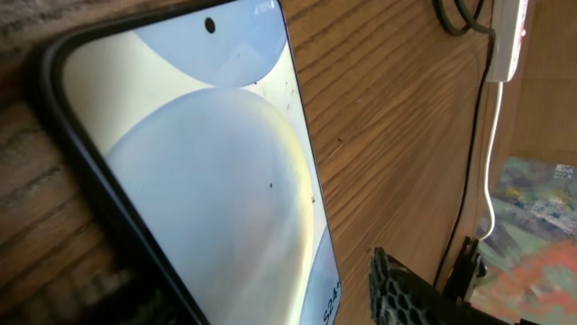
In the pointing direction, the distance still to close between the jaws and the white adapter at x=508, y=59 is 0.296m.
To line the gripper up with the phone at x=167, y=93, it needs to move 0.030m left.
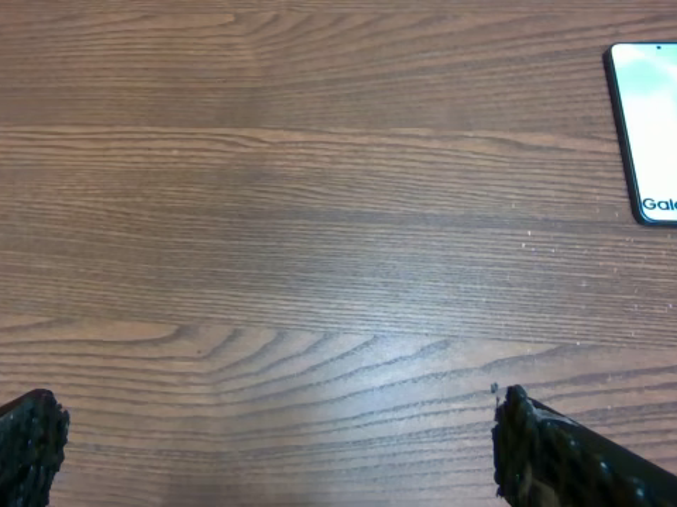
In the pointing direction, the distance still to close between the jaws and the phone at x=673, y=119 is 0.284m.
To line the gripper up with the phone at x=673, y=119, it needs to move 0.295m right.
